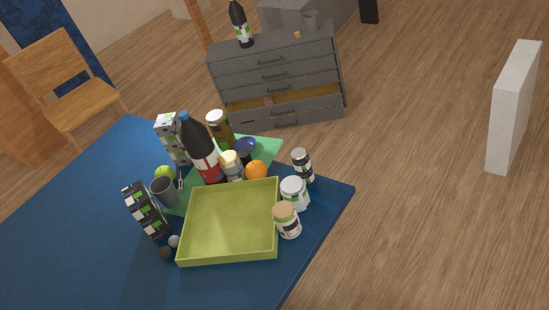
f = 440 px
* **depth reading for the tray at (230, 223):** 1.37 m
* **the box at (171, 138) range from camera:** 1.53 m
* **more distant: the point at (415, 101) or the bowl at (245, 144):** The point at (415, 101)
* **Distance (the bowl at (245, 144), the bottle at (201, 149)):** 0.28 m
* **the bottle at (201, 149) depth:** 1.36 m
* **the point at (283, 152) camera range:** 2.71 m
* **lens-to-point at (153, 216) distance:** 1.34 m
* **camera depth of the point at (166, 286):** 1.27 m
